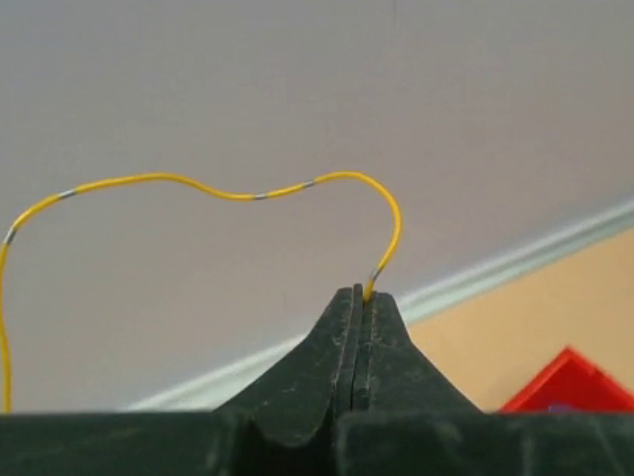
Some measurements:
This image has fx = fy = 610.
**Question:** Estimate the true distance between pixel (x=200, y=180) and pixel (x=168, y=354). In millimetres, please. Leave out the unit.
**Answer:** 201

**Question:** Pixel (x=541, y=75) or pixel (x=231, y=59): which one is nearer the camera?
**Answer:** pixel (x=231, y=59)

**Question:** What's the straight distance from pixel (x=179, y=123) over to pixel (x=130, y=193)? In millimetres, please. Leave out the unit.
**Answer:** 65

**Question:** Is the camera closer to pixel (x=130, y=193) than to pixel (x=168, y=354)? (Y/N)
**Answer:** Y.

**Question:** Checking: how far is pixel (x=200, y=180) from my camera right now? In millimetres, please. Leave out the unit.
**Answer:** 464

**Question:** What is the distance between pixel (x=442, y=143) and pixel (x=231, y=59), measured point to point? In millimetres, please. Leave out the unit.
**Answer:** 205

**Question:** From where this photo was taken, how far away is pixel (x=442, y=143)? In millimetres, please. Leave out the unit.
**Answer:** 524

